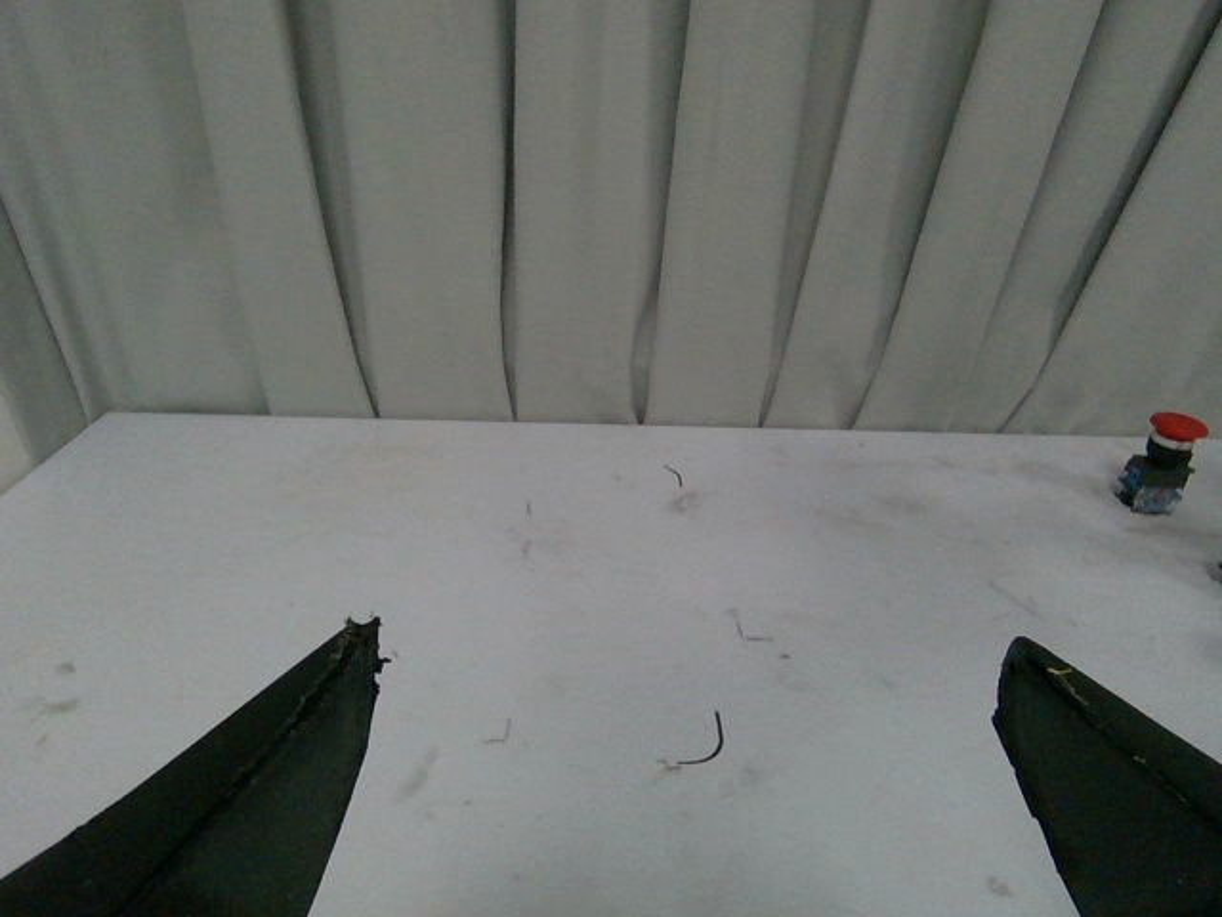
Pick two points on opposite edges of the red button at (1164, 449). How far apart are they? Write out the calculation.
Actual size ≈ 8.2 cm
Edges: (1140, 512), (1179, 412)
Apparent size = √((1179 − 1140)² + (512 − 412)²) = 107 px
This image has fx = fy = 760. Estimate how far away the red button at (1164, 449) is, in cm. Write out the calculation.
Depth = focal length × actual size / apparent size = 760 × 8.2 / 107 = 58.2 cm
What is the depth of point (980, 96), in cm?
51.8
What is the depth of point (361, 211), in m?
0.568
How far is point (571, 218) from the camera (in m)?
0.573
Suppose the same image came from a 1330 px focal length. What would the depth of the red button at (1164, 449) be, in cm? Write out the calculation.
Depth = focal length × actual size / apparent size = 1330 × 8.2 / 107 = 101.9 cm
